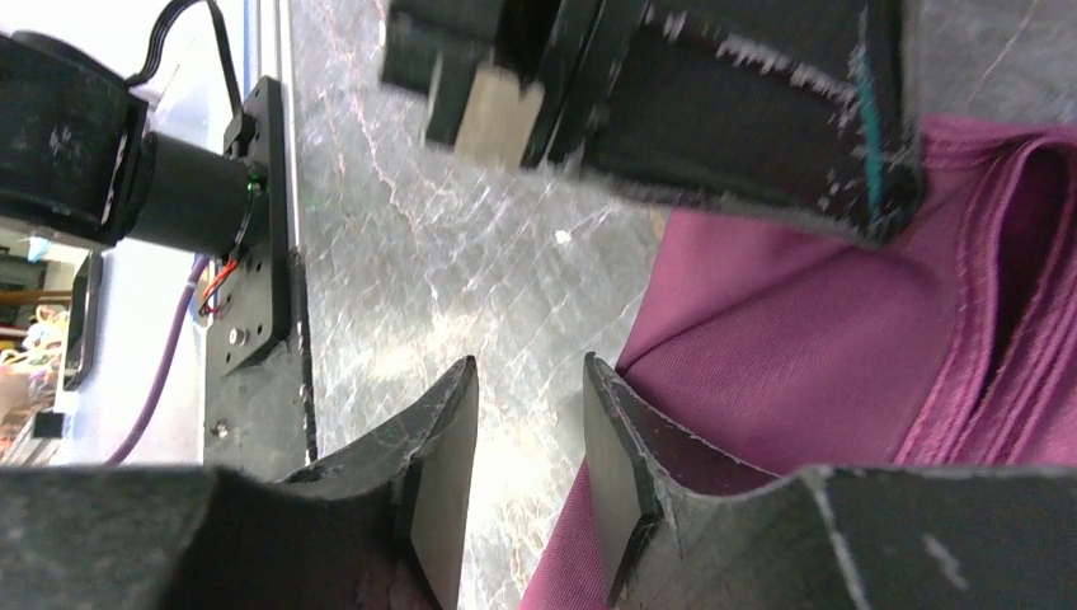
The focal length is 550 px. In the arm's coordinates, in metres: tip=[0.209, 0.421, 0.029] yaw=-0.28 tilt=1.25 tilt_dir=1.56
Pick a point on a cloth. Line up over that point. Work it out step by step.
Cloth: pixel (828, 352)
Going straight down, the gripper lands at: (574, 377)
Error right in the picture: about 0.070 m
Error up in the picture: about -0.002 m
Picture right, in the arm's axes = (cos(yaw), sin(yaw)) = (cos(-0.28), sin(-0.28)) = (0.961, -0.276)
Picture up, in the arm's axes = (-sin(yaw), cos(yaw)) = (0.276, 0.961)
Move = error right * picture right + error up * picture up = 0.070 * (0.961, -0.276) + (-0.002) * (0.276, 0.961) = (0.067, -0.021) m
Target = tip + move = (0.209, 0.421) + (0.067, -0.021) = (0.276, 0.400) m
Length of the move = sqrt(0.067^2 + (-0.021)^2) = 0.070 m
Lined up to begin with (within 0.02 m)? 0.070 >= 0.02, so no
